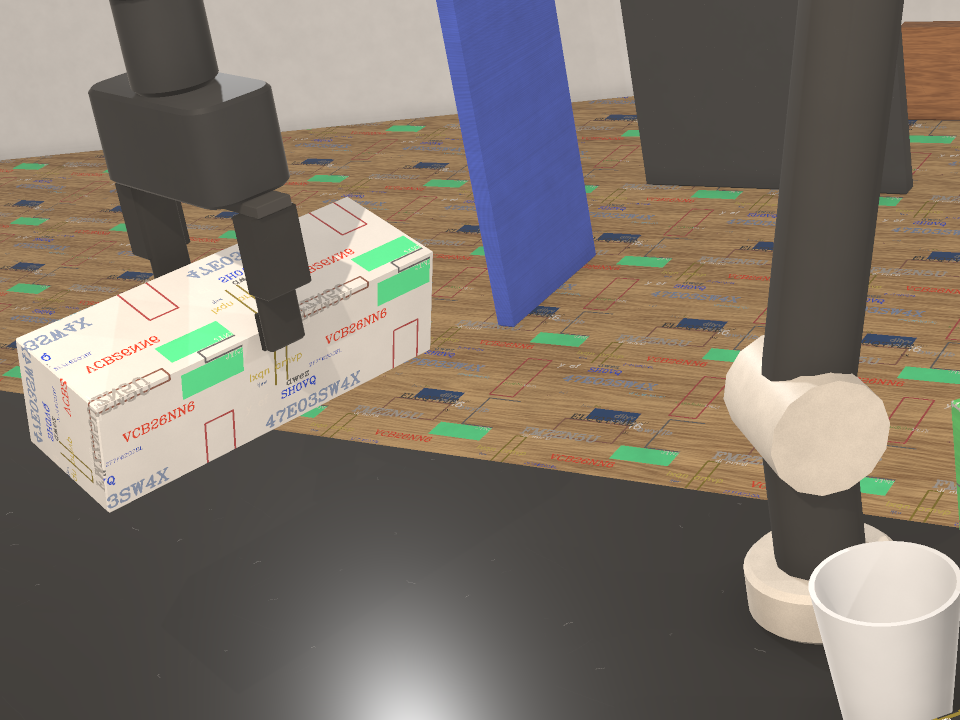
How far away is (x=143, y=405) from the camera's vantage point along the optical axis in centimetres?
82.9

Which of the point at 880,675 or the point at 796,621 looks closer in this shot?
the point at 880,675

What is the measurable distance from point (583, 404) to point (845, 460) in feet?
6.545

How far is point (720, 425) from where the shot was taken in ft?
9.235

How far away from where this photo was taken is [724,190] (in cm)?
375.8

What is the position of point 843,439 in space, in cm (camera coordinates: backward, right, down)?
(-96.8, 20.5, 4.5)

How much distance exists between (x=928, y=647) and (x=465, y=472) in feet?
1.580

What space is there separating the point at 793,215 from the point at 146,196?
0.349 m

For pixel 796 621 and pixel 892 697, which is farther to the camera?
pixel 796 621

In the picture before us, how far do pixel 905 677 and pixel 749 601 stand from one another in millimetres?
178

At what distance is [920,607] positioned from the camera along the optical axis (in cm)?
93.4

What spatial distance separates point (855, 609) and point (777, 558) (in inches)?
3.93

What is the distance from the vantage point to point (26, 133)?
494.5 cm

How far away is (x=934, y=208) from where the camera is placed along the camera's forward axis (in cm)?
346.1

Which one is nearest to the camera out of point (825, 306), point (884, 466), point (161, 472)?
point (161, 472)

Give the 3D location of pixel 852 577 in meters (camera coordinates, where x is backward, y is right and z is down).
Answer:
(-0.936, 0.203, 0.119)

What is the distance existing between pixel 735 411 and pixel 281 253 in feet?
1.033

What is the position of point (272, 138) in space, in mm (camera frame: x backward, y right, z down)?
(-828, -100, -107)

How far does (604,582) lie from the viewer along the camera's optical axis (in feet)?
3.681

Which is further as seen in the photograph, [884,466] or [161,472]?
[884,466]

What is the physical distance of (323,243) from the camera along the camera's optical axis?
92.9 centimetres

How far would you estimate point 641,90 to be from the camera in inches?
148.28

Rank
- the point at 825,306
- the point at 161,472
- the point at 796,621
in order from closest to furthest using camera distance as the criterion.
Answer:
the point at 161,472 < the point at 825,306 < the point at 796,621
